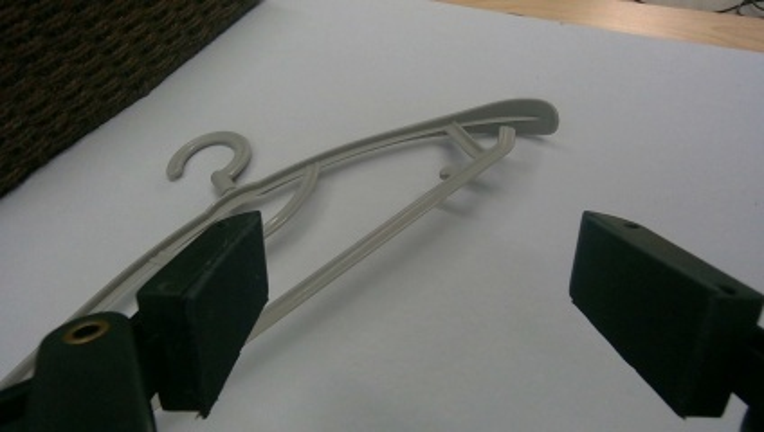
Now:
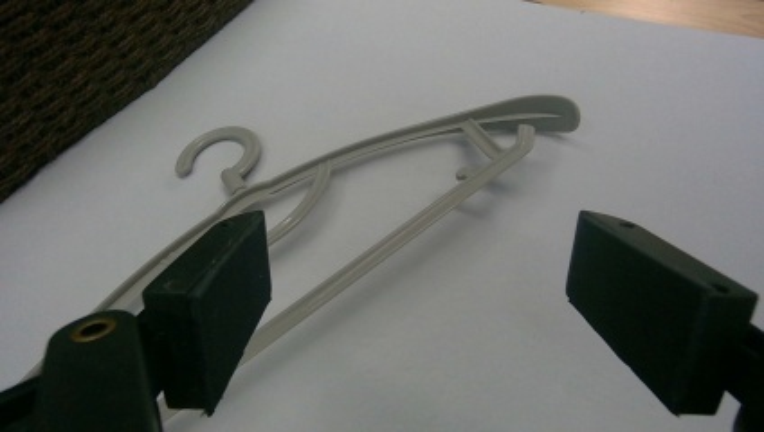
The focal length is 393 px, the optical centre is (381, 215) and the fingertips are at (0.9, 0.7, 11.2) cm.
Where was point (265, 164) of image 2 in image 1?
[255, 167]
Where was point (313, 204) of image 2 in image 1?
[300, 204]
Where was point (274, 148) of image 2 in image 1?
[264, 151]
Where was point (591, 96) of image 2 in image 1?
[571, 101]
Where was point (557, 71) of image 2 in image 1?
[538, 77]
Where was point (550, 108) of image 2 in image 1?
[530, 112]
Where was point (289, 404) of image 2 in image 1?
[276, 399]
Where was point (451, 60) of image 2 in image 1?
[436, 68]
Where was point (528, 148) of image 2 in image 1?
[509, 148]
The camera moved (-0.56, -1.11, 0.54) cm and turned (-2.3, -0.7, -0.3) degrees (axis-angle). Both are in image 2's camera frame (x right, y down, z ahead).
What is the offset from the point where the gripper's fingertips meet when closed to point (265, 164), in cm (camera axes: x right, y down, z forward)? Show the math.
Match in image 1: (255, 167)
Lens distortion: small
Corrected for the turn = (255, 167) rotated by (2.3, 0.7, 0.3) degrees = (260, 150)
Shift in y = 150 - 164 = -14 px
Pixels from centre = 150 - 215 = -65 px
Depth = (focal length * move down - pixels from centre * move ahead) / shift = (393 * (-1.11) - (-65) * 0.54) / (-14) = (-436.23 - (-35.1)) / (-14) = -401.13 / (-14) = 28.7 cm
Right of the camera = (x - centre x) * depth / focal length = (265 - 381) * 28.7 / 393 = -8.5 cm
Down from the camera = (y - centre y) * depth / focal length = (164 - 215) * 28.7 / 393 = -3.7 cm
From the fingertips = (right, down, depth) - fingertips = (-8.5, -3.7, 28.7) - (0.9, 0.7, 11.2) = (-9.4, -4.4, 17.5) cm
Would the fingertips close on that exact spot? no
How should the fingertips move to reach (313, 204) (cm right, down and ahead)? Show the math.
Match in image 1: (300, 204)
Lens distortion: small
Corrected for the turn = (300, 204) rotated by (2.3, 0.7, 0.3) degrees = (305, 188)
Shift in y = 188 - 204 = -16 px
Pixels from centre = 188 - 215 = -27 px
Depth = (focal length * move down - pixels from centre * move ahead) / shift = (393 * (-1.11) - (-27) * 0.54) / (-16) = (-436.23 - (-14.58)) / (-16) = -421.65 / (-16) = 26.4 cm
Right of the camera = (x - centre x) * depth / focal length = (313 - 381) * 26.4 / 393 = -4.6 cm
Down from the camera = (y - centre y) * depth / focal length = (204 - 215) * 26.4 / 393 = -0.7 cm
From the fingertips = (right, down, depth) - fingertips = (-4.6, -0.7, 26.4) - (0.9, 0.7, 11.2) = (-5.5, -1.4, 15.2) cm
Would the fingertips close on that exact spot? no
